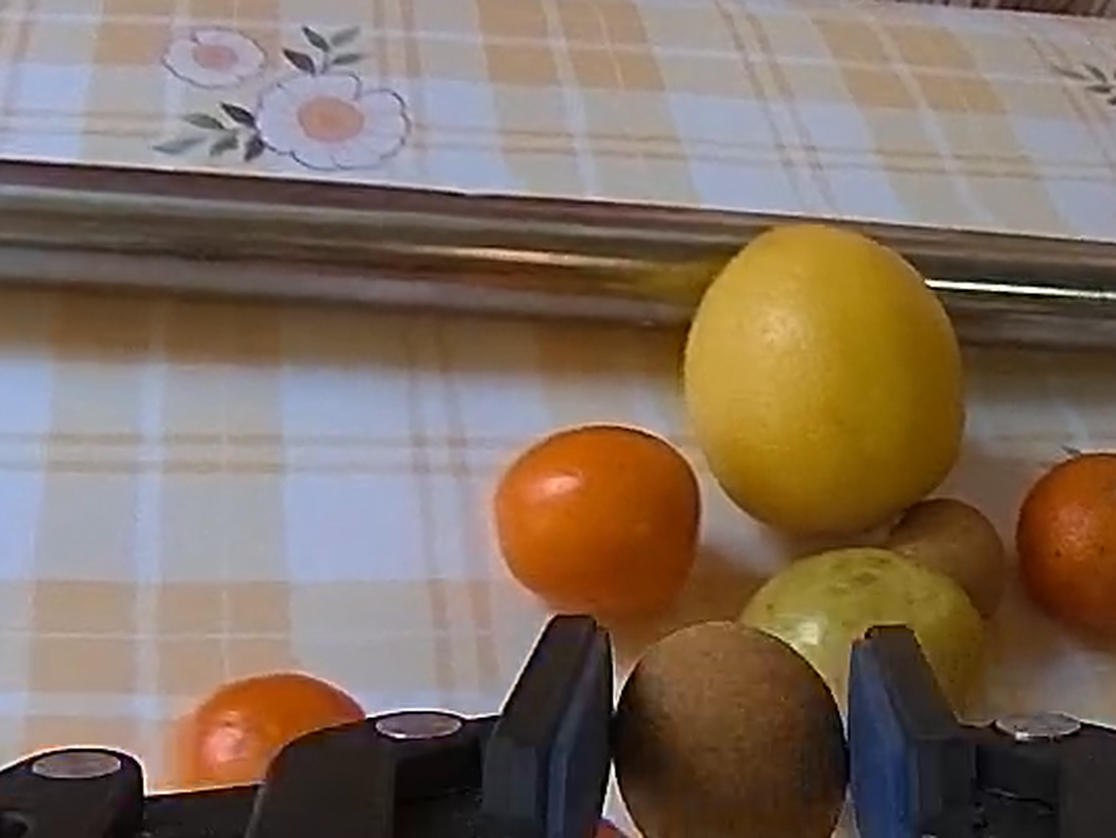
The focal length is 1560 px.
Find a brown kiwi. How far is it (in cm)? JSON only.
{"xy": [720, 724], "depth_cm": 13.5}
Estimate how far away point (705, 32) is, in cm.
45.7
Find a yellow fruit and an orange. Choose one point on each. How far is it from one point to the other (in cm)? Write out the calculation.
Yellow fruit: pixel (824, 387), depth ~ 29.5 cm
Orange: pixel (593, 510), depth ~ 28.1 cm
Offset across the image ~ 4.8 cm
Depth offset = 29.5 - 28.1 = 1.4 cm
Total distance = sqrt(offset across the image**2 + depth offset**2) = sqrt(4.8**2 + 1.4**2) = 5.0 cm
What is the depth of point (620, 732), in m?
0.139
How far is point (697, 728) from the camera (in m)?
0.135
